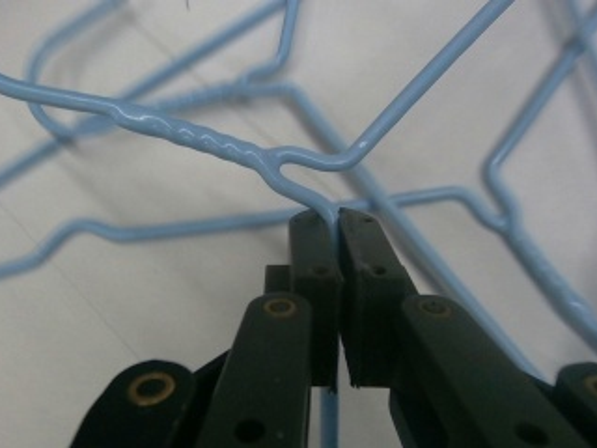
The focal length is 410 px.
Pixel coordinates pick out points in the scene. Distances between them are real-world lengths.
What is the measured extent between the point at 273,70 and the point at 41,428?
16.0 cm

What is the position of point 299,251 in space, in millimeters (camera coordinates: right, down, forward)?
(0, 6, 89)

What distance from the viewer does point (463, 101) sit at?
5.72 inches

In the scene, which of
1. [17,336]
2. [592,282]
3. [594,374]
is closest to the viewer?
[594,374]

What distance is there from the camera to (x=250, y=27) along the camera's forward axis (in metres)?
0.160

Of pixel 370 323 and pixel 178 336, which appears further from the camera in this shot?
pixel 178 336

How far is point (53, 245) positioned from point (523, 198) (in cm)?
17.4

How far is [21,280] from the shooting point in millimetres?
156

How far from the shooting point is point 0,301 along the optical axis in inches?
6.15

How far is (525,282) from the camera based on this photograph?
0.134m

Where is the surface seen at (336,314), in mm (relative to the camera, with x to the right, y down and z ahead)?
(7, 18, 79)

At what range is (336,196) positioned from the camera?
146mm

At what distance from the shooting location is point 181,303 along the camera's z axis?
5.81 inches

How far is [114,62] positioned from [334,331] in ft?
0.487

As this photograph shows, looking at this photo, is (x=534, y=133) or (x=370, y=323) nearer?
(x=370, y=323)

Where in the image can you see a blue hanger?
[206,140]

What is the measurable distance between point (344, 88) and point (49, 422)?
16.5 cm

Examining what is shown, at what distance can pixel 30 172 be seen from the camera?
0.534 ft
